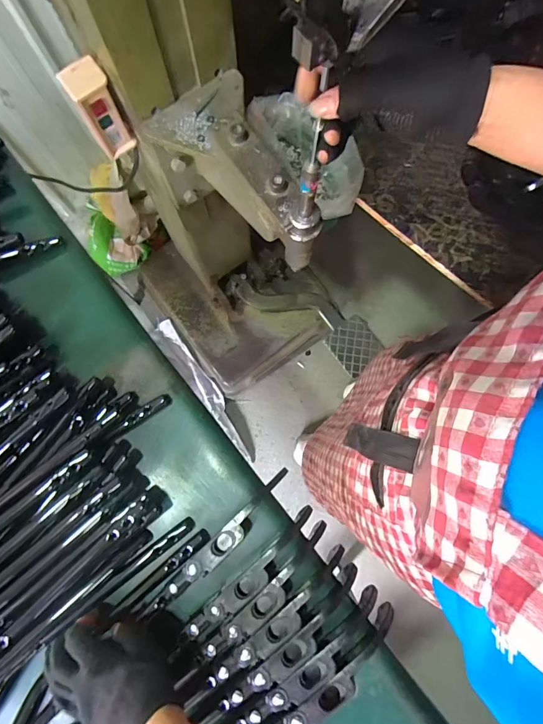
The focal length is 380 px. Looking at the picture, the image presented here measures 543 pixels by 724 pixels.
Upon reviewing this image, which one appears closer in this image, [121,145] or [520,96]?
[520,96]

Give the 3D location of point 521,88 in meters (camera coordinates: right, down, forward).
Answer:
(0.171, -0.188, 0.265)

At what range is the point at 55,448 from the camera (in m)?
0.44

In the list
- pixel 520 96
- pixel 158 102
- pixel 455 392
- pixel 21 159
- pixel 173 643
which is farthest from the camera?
pixel 21 159

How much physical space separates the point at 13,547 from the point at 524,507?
48.7 cm

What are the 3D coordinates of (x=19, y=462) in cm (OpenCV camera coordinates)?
(-28.7, 11.5, 43.6)

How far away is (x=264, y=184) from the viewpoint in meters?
0.45

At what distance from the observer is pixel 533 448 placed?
0.15 meters

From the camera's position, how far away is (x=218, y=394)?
1.22 m

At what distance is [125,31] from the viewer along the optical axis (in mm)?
394

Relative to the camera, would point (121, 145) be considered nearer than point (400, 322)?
Yes

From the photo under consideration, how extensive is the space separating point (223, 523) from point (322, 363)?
864mm

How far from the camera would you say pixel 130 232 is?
3.628 feet

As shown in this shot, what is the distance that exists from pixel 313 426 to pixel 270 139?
89.8 centimetres

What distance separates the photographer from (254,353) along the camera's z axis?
3.955ft

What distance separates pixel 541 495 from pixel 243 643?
0.39 m

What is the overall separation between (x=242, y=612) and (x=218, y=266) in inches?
30.95

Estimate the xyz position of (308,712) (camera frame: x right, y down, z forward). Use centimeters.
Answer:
(3.8, 35.8, 39.3)

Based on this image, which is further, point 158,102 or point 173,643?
point 158,102

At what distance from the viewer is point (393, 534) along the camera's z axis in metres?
0.36

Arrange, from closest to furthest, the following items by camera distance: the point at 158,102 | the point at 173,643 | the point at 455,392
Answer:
the point at 455,392 → the point at 173,643 → the point at 158,102

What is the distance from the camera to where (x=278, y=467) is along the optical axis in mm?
1225

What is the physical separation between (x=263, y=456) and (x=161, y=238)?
77.8cm
